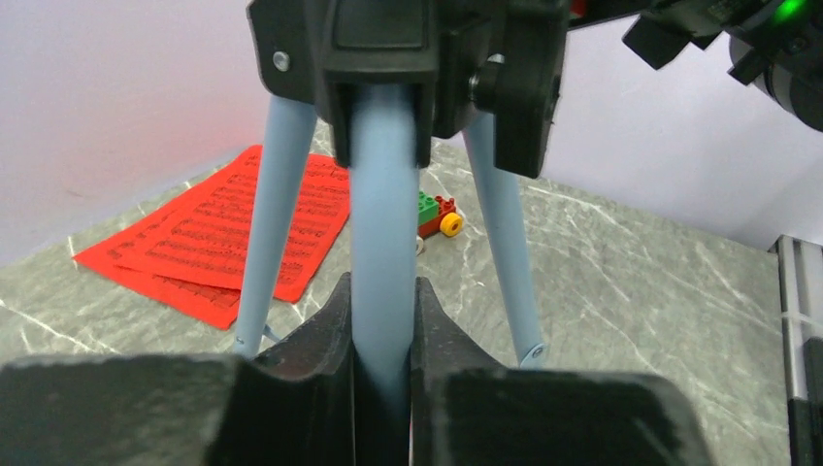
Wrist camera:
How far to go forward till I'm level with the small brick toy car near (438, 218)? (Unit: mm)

approximately 252 millimeters

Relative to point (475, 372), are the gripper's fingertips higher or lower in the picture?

higher

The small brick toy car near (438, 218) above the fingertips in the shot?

yes

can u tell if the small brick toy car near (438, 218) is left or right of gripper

right

